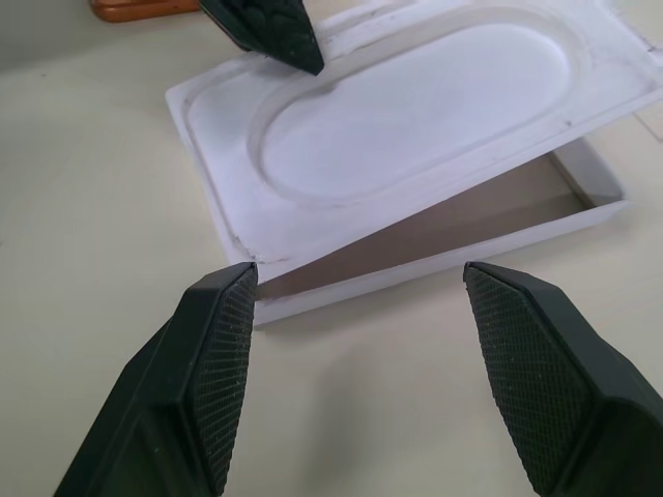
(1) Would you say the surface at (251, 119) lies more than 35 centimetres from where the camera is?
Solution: no
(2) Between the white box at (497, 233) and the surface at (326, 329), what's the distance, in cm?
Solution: approx. 8.8 centimetres
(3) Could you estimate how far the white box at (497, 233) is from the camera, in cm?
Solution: approx. 18.1 centimetres
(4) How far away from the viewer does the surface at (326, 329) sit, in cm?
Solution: approx. 15.5 centimetres
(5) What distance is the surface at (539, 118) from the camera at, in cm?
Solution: approx. 14.9 centimetres
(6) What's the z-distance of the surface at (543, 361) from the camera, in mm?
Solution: approx. 67 millimetres
